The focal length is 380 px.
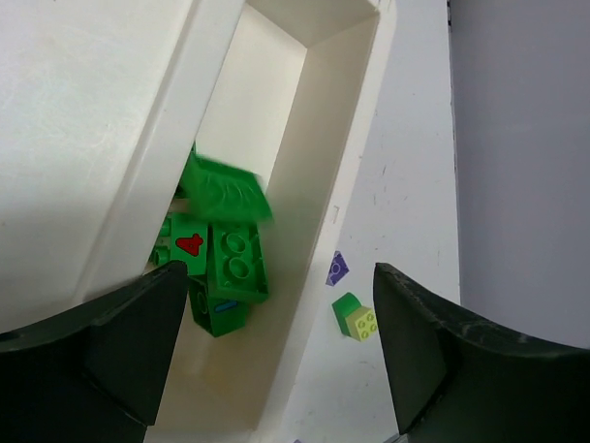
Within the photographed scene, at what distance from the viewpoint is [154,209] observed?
12.8cm

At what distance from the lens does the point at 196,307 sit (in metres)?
0.214

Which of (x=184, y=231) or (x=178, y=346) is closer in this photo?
(x=184, y=231)

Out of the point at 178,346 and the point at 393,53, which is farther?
the point at 393,53

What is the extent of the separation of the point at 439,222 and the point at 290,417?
370mm

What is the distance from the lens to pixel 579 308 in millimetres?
565

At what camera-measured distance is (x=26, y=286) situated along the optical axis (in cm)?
11.4

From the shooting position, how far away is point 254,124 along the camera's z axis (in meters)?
0.241

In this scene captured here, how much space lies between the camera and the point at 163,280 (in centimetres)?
12.3

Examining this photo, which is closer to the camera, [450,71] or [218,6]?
[218,6]

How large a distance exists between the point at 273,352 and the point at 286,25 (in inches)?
7.79

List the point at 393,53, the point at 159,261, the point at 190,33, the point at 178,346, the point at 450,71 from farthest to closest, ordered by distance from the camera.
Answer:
the point at 450,71 > the point at 393,53 > the point at 178,346 > the point at 159,261 > the point at 190,33

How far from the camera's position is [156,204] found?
5.07 inches

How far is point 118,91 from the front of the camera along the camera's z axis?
12.6 cm

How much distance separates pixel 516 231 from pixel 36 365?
0.694 m

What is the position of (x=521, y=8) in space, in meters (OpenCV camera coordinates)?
(0.340, -0.319, 0.571)

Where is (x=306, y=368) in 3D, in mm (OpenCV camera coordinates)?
(15, 188, 481)

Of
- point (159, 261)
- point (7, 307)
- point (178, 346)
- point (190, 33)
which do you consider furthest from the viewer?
point (178, 346)

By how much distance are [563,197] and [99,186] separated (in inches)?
25.07

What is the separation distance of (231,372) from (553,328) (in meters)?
0.596

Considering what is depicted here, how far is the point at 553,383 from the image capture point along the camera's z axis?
47 mm

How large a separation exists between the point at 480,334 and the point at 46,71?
0.456 ft

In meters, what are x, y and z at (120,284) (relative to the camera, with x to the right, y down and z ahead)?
(-0.057, 0.021, 0.124)
